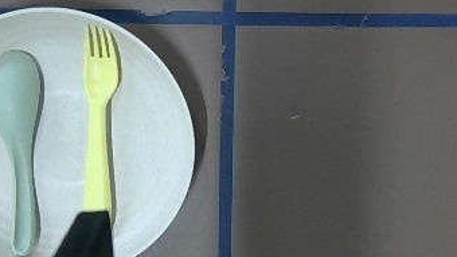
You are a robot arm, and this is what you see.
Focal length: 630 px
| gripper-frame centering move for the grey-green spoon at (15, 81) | left 7.5 inches / down 1.1 inches |
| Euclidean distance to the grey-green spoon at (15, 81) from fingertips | 13.8 inches |
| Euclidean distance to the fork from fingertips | 12.8 inches |
